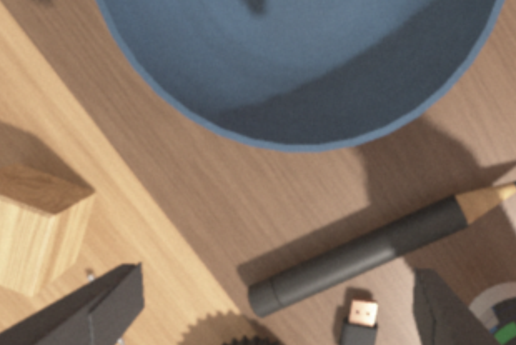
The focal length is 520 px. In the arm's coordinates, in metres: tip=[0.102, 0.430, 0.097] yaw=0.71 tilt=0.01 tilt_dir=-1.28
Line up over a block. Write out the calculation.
Block: pixel (17, 227)
Where the gripper would land: (306, 188)
Offset right in the picture ≈ -0.117 m
Offset up in the picture ≈ -0.009 m
Picture right, in the arm's axes = (cos(yaw), sin(yaw)) = (cos(0.71), sin(0.71)) = (0.758, 0.652)
Picture up, in the arm's axes = (-sin(yaw), cos(yaw)) = (-0.652, 0.758)
Move = offset right × picture right + offset up × picture up = -0.117 × (0.758, 0.652) + (-0.009) × (-0.652, 0.758) = (-0.083, -0.083) m
Target = tip + move = (0.102, 0.430) + (-0.083, -0.083) = (0.019, 0.347) m
Length of the move = √((-0.083)² + (-0.083)²) = 0.117 m
Lined up already (within 0.02 m)? 0.117 ≥ 0.02, so no
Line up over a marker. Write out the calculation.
Marker: pixel (375, 249)
Where the gripper would land: (306, 188)
Offset right in the picture ≈ 0.032 m
Offset up in the picture ≈ -0.024 m
Picture right, in the arm's axes = (cos(yaw), sin(yaw)) = (cos(0.71), sin(0.71)) = (0.758, 0.652)
Picture up, in the arm's axes = (-sin(yaw), cos(yaw)) = (-0.652, 0.758)
Move = offset right × picture right + offset up × picture up = 0.032 × (0.758, 0.652) + (-0.024) × (-0.652, 0.758) = (0.040, 0.003) m
Target = tip + move = (0.102, 0.430) + (0.040, 0.003) = (0.142, 0.433) m
Length of the move = √(0.040² + 0.003²) = 0.040 m
Lined up already (within 0.02 m)? 0.040 ≥ 0.02, so no
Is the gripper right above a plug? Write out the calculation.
Plug: pixel (358, 332)
Where the gripper would land: (306, 188)
Offset right in the picture ≈ 0.026 m
Offset up in the picture ≈ -0.070 m
Picture right, in the arm's axes = (cos(yaw), sin(yaw)) = (cos(0.71), sin(0.71)) = (0.758, 0.652)
Picture up, in the arm's axes = (-sin(yaw), cos(yaw)) = (-0.652, 0.758)
Move = offset right × picture right + offset up × picture up = 0.026 × (0.758, 0.652) + (-0.070) × (-0.652, 0.758) = (0.065, -0.036) m
Target = tip + move = (0.102, 0.430) + (0.065, -0.036) = (0.167, 0.394) m
Length of the move = √(0.065² + (-0.036)²) = 0.074 m
Lined up (within 0.02 m)? 0.074 ≥ 0.02, so no
